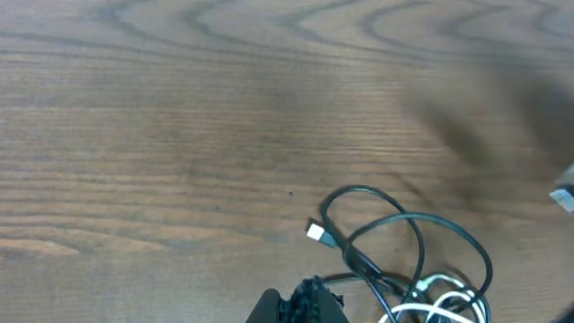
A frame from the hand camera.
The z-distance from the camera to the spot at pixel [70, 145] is 35.7 cm.
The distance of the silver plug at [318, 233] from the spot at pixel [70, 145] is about 24.8 cm.
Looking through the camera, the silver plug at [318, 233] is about 35.5 cm away.
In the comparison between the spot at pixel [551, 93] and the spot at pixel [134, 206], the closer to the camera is the spot at pixel [134, 206].
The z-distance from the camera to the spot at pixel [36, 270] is 31.7 cm.
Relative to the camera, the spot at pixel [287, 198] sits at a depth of 36.5 cm.
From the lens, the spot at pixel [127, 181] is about 35.2 cm away.
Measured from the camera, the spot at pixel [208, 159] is 36.9 cm away.
